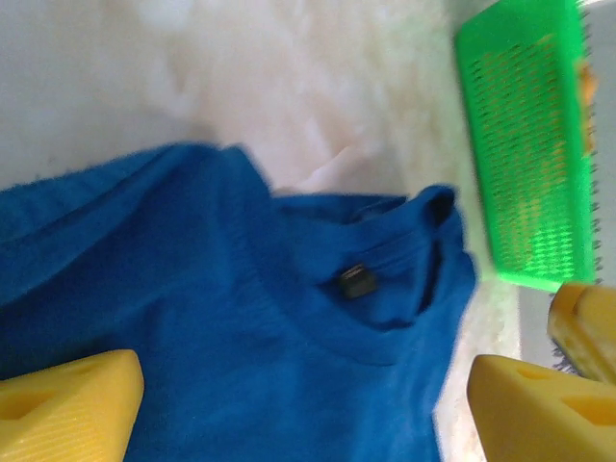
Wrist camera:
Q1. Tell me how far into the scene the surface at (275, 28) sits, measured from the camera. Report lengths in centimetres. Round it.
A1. 18 cm.

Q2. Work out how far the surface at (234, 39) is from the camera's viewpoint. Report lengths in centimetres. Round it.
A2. 16 cm.

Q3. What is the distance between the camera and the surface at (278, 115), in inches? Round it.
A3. 7 in.

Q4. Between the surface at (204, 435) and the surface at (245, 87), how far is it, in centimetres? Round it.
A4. 13 cm.

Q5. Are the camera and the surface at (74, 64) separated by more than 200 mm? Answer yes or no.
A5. No.

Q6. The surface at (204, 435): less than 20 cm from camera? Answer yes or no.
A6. Yes.

